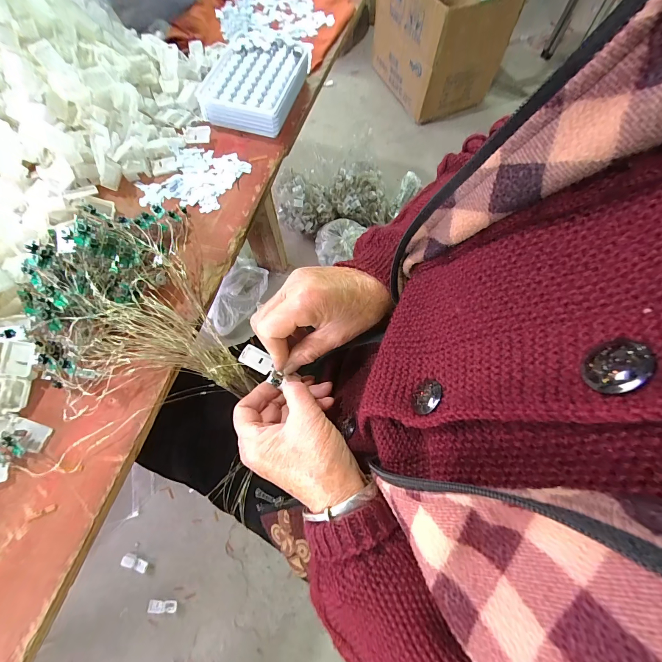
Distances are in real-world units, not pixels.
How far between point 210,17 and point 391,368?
585 millimetres

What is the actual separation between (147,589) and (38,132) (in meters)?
0.818

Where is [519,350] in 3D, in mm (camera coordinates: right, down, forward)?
(87, 9, 144)

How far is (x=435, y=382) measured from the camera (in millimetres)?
181

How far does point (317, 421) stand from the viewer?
0.727 ft

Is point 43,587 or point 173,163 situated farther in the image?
point 173,163

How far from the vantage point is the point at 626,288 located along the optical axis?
120 mm

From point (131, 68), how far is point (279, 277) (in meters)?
0.586

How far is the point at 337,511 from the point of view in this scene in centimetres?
20.0

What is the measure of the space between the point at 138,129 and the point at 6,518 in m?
0.376

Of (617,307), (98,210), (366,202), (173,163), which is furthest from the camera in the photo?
(366,202)

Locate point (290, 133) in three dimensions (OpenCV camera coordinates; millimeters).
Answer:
(-48, -236, 373)

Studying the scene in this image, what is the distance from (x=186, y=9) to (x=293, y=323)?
0.518m

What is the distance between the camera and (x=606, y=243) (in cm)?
13.2

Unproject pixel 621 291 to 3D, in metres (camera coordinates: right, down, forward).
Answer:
(0.113, -0.015, 0.121)

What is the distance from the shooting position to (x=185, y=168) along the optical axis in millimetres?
351

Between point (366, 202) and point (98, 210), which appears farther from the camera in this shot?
point (366, 202)

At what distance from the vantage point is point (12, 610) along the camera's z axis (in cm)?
20.7

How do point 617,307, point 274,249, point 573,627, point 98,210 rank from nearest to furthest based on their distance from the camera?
point 573,627, point 617,307, point 98,210, point 274,249

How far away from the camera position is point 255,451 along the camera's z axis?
222 mm

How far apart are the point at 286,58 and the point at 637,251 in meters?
0.423

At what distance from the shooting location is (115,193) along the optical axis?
1.102 ft
